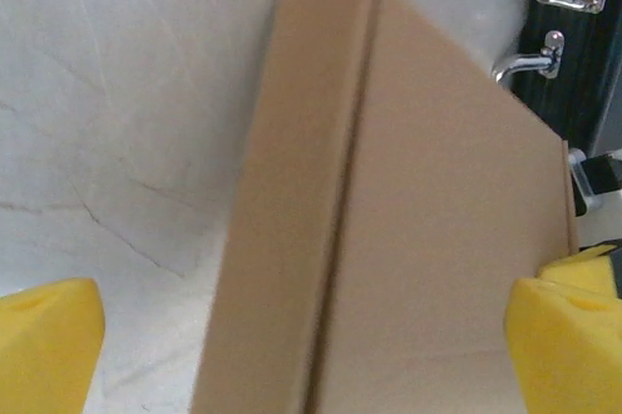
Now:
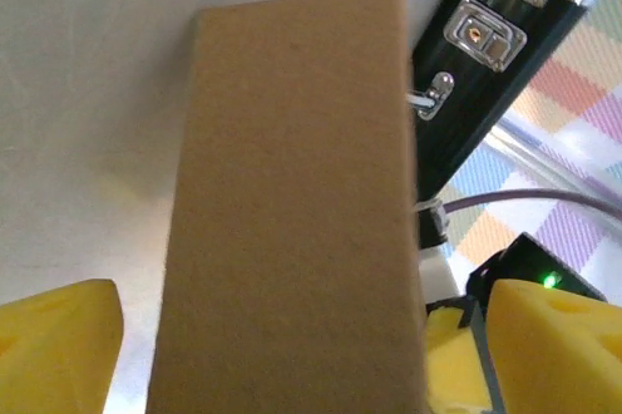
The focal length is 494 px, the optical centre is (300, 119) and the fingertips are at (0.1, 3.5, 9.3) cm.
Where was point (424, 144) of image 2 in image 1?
[560, 100]
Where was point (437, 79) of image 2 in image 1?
[547, 39]
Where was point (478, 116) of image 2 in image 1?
[600, 57]
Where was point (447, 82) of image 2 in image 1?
[557, 38]
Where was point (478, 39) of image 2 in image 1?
out of view
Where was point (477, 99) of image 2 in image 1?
[591, 43]
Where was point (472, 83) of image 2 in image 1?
[581, 31]
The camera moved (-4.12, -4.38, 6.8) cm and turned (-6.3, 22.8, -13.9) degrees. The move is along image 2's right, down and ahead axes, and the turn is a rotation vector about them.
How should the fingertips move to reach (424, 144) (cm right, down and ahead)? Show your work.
Same point in image 1: (560, 100)
Lens distortion: small
With the camera's turn undone = (560, 100) rotated by (6.3, -22.8, 13.9) degrees = (349, 84)
Parallax in x = 349 - 424 = -75 px
Pixels from centre = 349 - 300 = 49 px
Depth = (focal length × move right - pixels from centre × move ahead) / parallax = (494 × (-4.12) - 49 × 6.8) / (-75) = (-2035.28 - 333.2) / (-75) = -2368.48 / (-75) = 31.6 cm
Right of the camera = (x - centre x) × depth / focal length = (424 - 300) × 31.6 / 494 = 7.9 cm
Down from the camera = (y - centre y) × depth / focal length = (144 - 119) × 31.6 / 494 = 1.6 cm
From the fingertips = (right, down, depth) - fingertips = (7.9, 1.6, 31.6) - (0.1, 3.5, 9.3) = (7.8, -1.9, 22.3) cm
Is that point where the fingertips would close? no
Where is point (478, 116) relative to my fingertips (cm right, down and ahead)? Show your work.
Same point in image 1: (600, 57)
Lens distortion: small
With the camera's turn undone = (600, 57) rotated by (6.3, -22.8, 13.9) degrees = (388, 56)
Parallax in x = 388 - 478 = -90 px
Pixels from centre = 388 - 300 = 88 px
Depth = (focal length × move right - pixels from centre × move ahead) / parallax = (494 × (-4.12) - 88 × 6.8) / (-90) = (-2035.28 - 598.4) / (-90) = -2633.68 / (-90) = 29.3 cm
Right of the camera = (x - centre x) × depth / focal length = (478 - 300) × 29.3 / 494 = 10.6 cm
Down from the camera = (y - centre y) × depth / focal length = (116 - 119) × 29.3 / 494 = -0.2 cm
From the fingertips = (right, down, depth) - fingertips = (10.6, -0.2, 29.3) - (0.1, 3.5, 9.3) = (10.5, -3.7, 20.0) cm
Is that point where the fingertips would close? no
